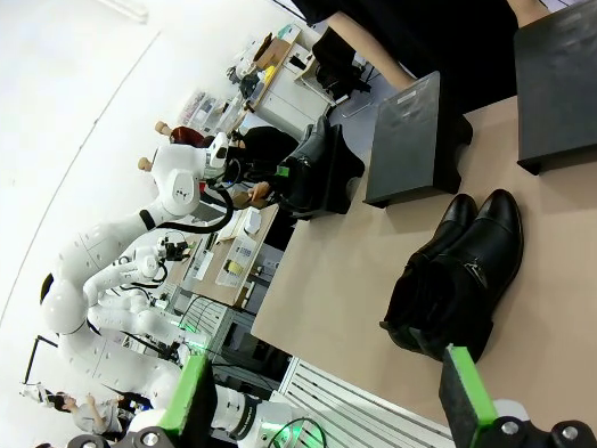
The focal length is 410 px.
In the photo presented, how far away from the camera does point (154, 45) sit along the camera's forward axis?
5.17 metres

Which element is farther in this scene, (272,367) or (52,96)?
(52,96)

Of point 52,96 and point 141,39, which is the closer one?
point 52,96

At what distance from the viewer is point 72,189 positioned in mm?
4671

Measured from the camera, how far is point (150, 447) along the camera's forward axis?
0.315ft

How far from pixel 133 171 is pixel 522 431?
5485 mm

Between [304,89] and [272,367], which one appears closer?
[272,367]

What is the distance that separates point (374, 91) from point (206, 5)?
9.982 ft

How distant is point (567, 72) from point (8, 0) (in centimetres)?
659.9

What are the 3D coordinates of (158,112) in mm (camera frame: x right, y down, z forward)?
(-1876, -1515, 5237)

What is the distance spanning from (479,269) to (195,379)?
456mm

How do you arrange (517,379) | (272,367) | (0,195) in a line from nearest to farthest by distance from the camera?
(517,379) → (272,367) → (0,195)

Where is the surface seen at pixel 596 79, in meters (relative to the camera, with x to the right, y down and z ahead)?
(0.383, -0.196, 0.415)

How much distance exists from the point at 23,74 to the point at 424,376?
586.1 cm

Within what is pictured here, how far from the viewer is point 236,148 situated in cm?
103.9

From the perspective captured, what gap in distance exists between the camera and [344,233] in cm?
103.4

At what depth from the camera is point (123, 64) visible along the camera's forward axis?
500.6cm

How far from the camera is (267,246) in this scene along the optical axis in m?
2.43

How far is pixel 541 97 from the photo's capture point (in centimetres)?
50.2

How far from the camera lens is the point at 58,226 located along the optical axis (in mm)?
4539

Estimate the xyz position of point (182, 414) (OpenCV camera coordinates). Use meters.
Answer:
(-0.036, 0.058, 0.114)

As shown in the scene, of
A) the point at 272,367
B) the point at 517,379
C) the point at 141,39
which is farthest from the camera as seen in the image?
the point at 141,39

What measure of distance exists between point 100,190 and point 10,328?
6.844ft
